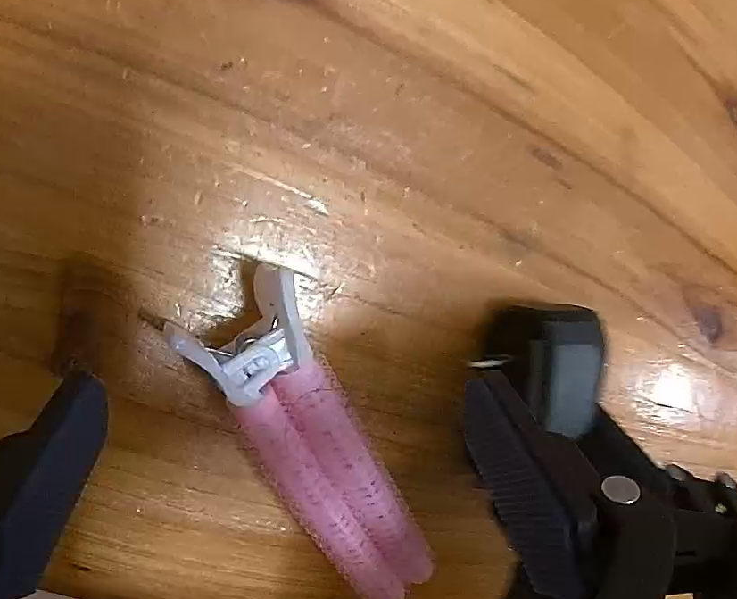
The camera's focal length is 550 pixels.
depth to pixel (x=504, y=206)	0.17 m
pixel (x=203, y=444) depth from viewpoint	0.14 m
pixel (x=72, y=249) depth from viewpoint	0.12 m
